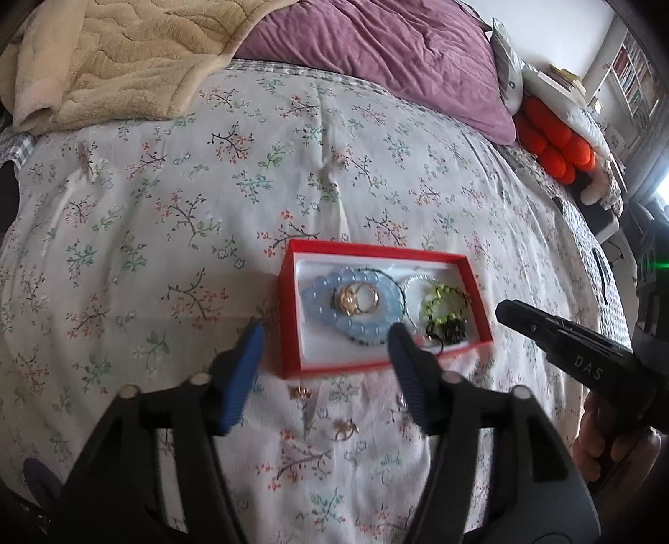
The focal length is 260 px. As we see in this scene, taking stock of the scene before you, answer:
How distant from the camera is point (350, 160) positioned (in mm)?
305

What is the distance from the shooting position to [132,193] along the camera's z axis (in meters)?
0.23

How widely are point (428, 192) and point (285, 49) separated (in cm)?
40.1

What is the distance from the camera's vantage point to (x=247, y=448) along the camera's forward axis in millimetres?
145

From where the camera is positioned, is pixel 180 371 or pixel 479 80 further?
pixel 479 80

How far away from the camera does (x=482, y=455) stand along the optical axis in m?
0.18

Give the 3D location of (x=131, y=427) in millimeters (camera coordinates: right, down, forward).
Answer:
(-55, 46, 47)

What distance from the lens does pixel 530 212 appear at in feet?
1.34

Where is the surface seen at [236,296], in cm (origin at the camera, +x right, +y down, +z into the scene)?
(-7.1, 2.6, 20.1)

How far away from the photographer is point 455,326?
20.2 cm

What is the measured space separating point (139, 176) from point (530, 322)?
409 millimetres

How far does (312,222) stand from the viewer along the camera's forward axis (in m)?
0.26

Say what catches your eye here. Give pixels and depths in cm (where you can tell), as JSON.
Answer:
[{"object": "bedspread", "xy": [167, 209], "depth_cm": 22.0}, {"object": "red box", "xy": [289, 322]}]

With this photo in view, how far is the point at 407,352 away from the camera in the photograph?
0.09 metres

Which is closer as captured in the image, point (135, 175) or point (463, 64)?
point (135, 175)

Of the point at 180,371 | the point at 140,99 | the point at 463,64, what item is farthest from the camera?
the point at 463,64

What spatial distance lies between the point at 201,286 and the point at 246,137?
0.19m

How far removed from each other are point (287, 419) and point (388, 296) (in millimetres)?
124
